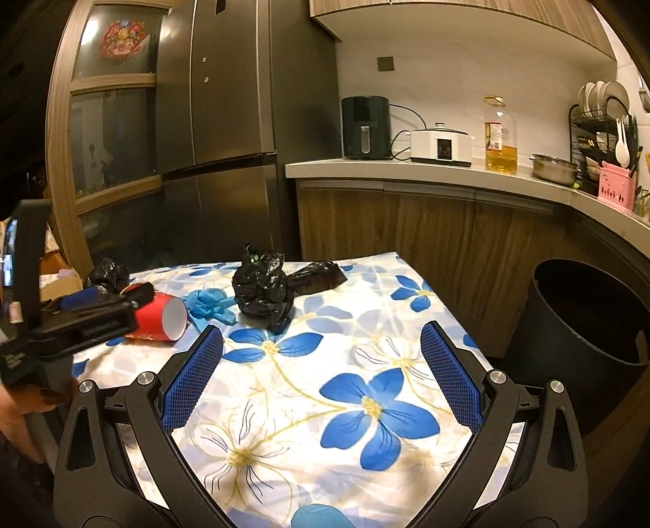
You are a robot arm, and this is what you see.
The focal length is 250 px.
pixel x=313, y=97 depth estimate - 93 centimetres
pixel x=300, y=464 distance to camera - 13 centimetres
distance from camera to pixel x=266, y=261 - 27 centimetres
